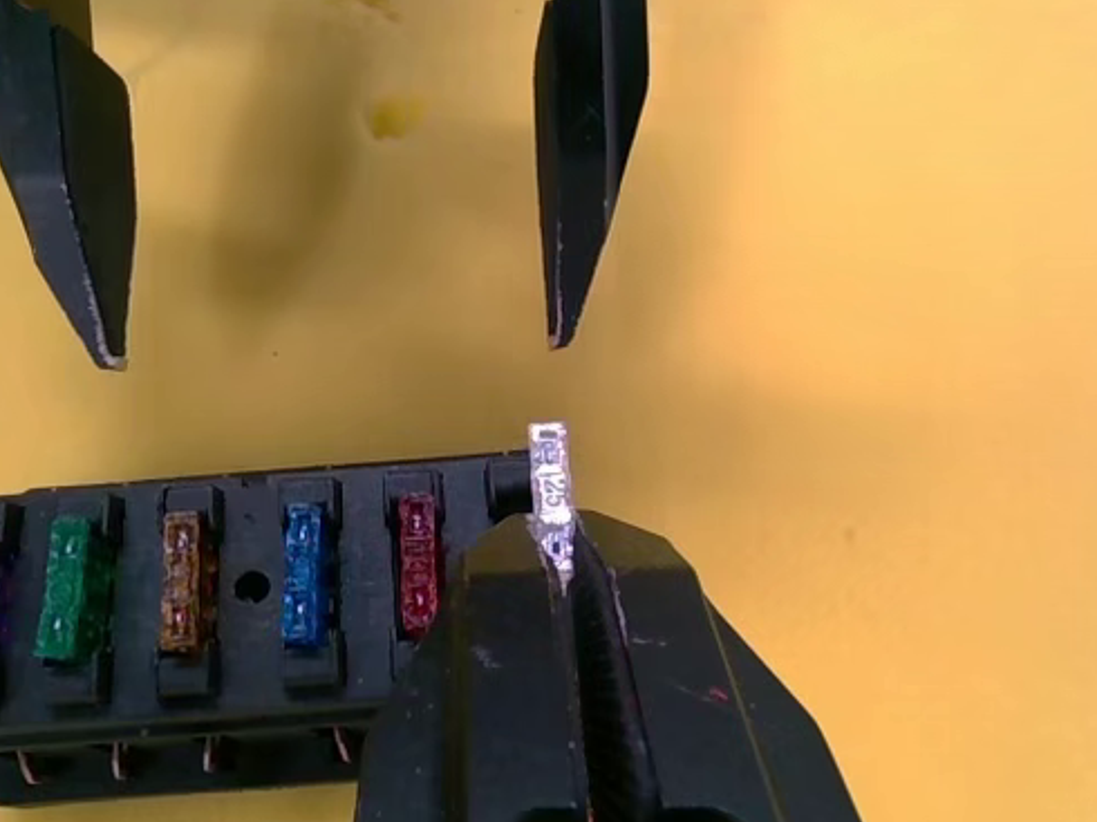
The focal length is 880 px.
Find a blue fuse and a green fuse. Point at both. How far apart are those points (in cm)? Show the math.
Blue fuse: pixel (305, 525), depth ≈ 11.7 cm
Green fuse: pixel (70, 637), depth ≈ 11.3 cm
Difference across the image ≈ 3.3 cm
Depth difference = 11.7 - 11.3 = 0.4 cm
Total distance = sqrt(difference across the image^2 + depth difference^2) = sqrt(3.3^2 + 0.4^2) = 3.3 cm
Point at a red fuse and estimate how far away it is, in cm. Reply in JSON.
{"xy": [419, 549], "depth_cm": 11.6}
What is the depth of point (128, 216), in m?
0.144
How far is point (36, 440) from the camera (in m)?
0.156
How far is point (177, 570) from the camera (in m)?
0.116
